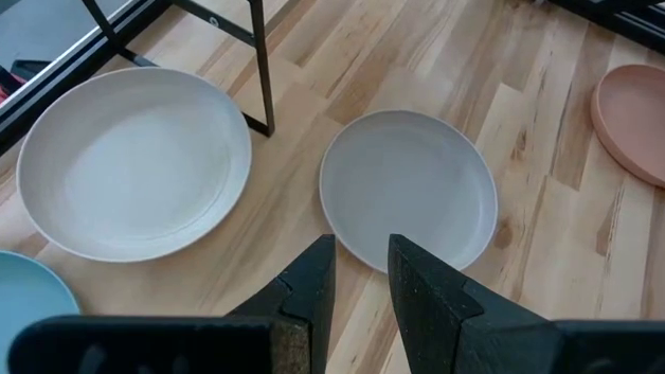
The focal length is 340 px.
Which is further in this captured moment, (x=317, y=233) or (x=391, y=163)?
(x=391, y=163)

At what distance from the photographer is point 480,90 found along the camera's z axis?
17.36 inches

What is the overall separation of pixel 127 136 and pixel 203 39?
0.150 m

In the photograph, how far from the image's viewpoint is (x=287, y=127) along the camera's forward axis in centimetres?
38.2

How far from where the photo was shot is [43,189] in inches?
12.18

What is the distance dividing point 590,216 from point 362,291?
0.930 feet

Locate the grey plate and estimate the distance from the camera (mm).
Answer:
(410, 188), 371 mm

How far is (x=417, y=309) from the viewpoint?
7.9cm

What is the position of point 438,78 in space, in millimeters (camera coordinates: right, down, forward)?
(137, -138, 439)

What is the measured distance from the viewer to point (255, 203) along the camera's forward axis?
34.3 cm

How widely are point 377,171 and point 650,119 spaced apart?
0.402m

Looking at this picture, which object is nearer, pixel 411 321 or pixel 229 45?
pixel 411 321

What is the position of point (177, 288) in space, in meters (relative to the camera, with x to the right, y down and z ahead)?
(-0.138, 0.090, 0.303)

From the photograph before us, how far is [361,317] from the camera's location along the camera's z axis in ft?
1.029

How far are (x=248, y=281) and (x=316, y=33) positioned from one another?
0.316m

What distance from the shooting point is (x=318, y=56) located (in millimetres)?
427

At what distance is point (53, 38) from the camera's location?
141.1cm

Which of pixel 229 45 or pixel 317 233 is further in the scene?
pixel 229 45
